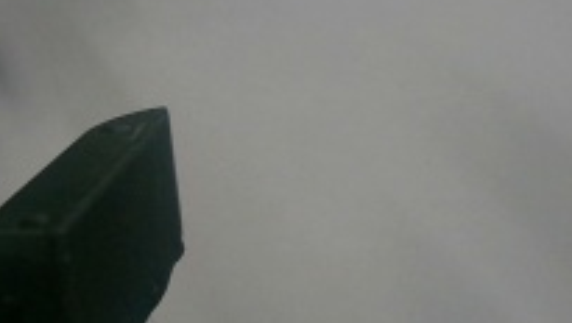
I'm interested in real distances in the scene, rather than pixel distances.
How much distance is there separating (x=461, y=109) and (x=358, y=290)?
7.7 cm

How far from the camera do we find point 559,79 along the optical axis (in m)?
0.21

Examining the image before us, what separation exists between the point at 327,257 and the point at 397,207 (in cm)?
3.0

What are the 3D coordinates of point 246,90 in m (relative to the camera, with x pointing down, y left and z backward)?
(-0.030, 0.016, -0.262)

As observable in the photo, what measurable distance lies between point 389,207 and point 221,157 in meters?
0.07

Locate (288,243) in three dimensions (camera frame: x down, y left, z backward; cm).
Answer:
(3.0, -0.2, -22.4)

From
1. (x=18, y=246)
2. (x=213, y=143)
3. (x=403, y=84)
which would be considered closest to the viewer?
(x=18, y=246)

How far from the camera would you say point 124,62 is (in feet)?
0.97

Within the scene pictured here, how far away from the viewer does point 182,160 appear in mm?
258

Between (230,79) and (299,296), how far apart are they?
10.4 cm

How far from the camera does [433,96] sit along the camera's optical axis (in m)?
0.23

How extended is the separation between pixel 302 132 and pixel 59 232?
0.17 metres

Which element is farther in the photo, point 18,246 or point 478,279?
point 478,279

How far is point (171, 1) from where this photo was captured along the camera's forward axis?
30.4 centimetres

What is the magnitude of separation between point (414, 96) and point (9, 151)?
0.19m

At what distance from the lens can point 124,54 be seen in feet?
0.98

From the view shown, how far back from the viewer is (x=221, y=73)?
271 mm

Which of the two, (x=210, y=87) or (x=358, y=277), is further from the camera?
(x=210, y=87)

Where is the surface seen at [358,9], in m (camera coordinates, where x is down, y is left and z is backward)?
(-0.066, -0.032, -0.260)

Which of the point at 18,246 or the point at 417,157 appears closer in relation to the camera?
the point at 18,246

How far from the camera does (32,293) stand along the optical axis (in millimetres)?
73

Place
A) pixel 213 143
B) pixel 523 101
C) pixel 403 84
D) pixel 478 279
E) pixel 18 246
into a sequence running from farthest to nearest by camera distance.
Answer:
pixel 213 143 > pixel 403 84 > pixel 523 101 > pixel 478 279 > pixel 18 246

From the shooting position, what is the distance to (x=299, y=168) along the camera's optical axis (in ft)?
0.77
